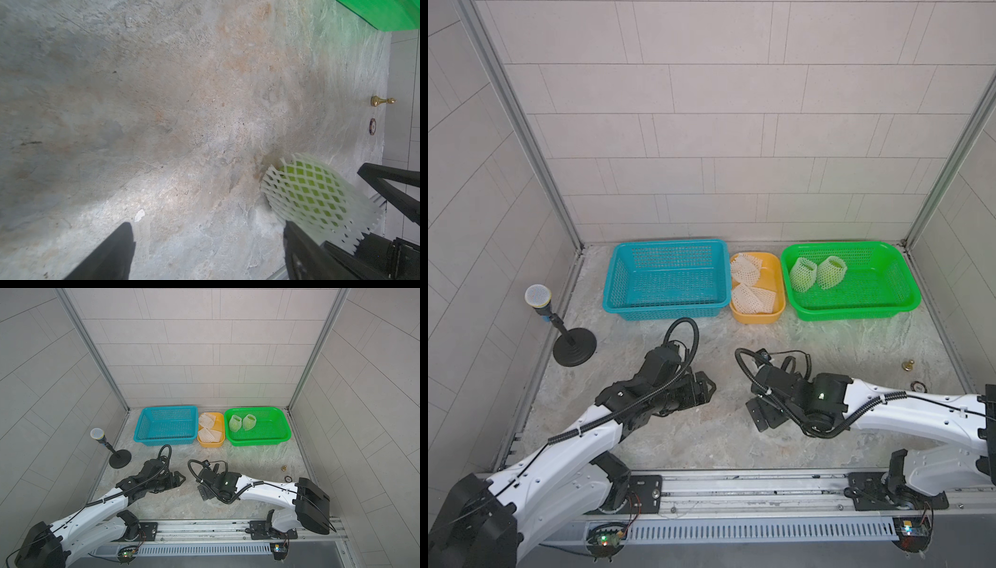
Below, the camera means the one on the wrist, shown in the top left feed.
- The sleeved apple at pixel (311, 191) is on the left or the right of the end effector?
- right
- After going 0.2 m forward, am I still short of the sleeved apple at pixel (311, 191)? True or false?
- false
